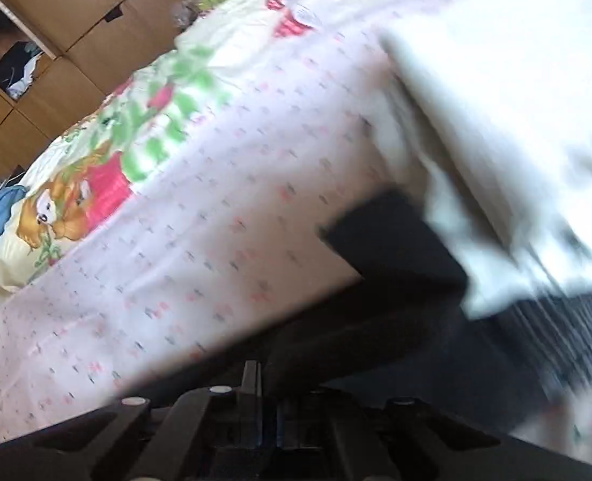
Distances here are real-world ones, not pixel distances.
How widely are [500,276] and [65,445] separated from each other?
0.418ft

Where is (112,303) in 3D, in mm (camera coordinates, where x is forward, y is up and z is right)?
(324, -54, -162)

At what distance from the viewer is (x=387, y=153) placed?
0.596 feet

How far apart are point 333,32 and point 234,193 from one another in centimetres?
25.1

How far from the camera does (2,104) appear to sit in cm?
167.6

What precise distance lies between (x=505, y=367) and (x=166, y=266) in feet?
0.858

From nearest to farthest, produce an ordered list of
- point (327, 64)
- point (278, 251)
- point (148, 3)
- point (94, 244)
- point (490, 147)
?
point (490, 147) → point (278, 251) → point (327, 64) → point (94, 244) → point (148, 3)

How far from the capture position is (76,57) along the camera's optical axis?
171.5 centimetres

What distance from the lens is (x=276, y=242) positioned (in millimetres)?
272

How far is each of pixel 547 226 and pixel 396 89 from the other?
0.138m

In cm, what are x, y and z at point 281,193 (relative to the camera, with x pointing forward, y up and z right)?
(30.1, 3.5, -1.1)

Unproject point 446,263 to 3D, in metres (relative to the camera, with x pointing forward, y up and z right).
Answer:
(0.115, -0.006, 0.046)

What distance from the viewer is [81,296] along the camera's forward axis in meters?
0.380

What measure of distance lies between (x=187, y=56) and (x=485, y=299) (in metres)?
0.782

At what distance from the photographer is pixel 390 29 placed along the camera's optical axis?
215 millimetres

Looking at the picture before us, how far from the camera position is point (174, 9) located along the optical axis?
170.0 cm

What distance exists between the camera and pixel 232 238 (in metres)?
0.296

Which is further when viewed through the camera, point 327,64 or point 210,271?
point 327,64

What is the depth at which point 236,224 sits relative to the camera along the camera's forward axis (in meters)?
0.305

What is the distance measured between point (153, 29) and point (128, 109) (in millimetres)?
1395

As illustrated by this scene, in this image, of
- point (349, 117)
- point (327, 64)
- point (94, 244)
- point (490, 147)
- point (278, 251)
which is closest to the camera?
point (490, 147)

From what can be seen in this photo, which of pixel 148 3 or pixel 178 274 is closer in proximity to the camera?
pixel 178 274

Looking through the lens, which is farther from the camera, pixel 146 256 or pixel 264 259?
pixel 146 256
